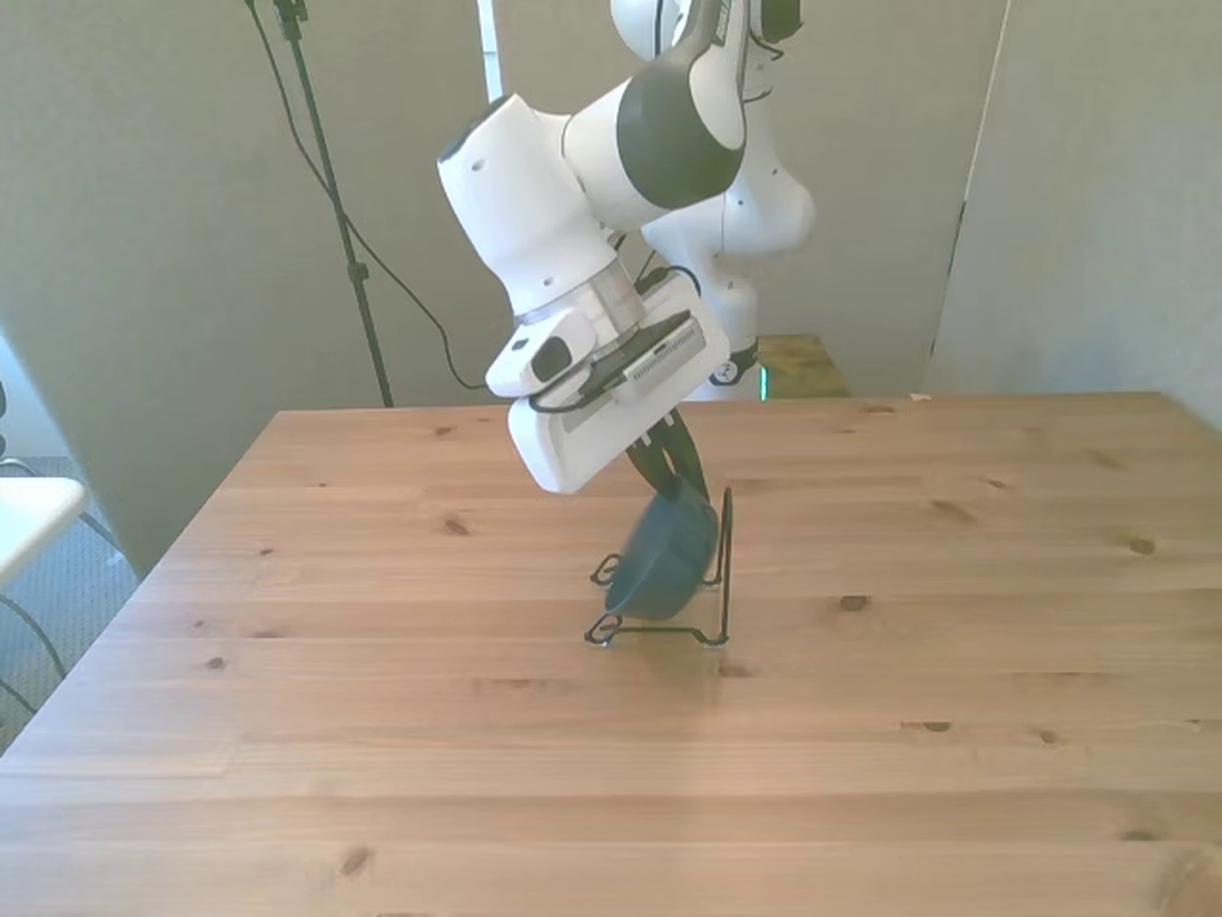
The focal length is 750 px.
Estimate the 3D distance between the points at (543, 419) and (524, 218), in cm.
13.7
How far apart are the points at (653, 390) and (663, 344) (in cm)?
3.8
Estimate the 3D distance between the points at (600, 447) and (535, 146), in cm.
21.5
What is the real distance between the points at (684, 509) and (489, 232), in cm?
26.9
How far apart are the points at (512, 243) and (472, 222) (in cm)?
3.3
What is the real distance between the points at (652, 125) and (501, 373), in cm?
19.7
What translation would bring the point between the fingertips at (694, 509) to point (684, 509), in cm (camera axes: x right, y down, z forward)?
-0.9, -0.1, -1.4
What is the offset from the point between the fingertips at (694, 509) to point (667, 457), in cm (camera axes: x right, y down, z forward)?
-2.5, -4.4, -3.1
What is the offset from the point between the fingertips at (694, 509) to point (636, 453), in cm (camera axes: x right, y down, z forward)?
-5.0, -4.7, -4.5
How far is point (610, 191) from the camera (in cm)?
54.1
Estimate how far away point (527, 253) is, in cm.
51.5
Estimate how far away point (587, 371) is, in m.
0.55
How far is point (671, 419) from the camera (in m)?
0.61
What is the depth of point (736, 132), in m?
0.52
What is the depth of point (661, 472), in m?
0.61
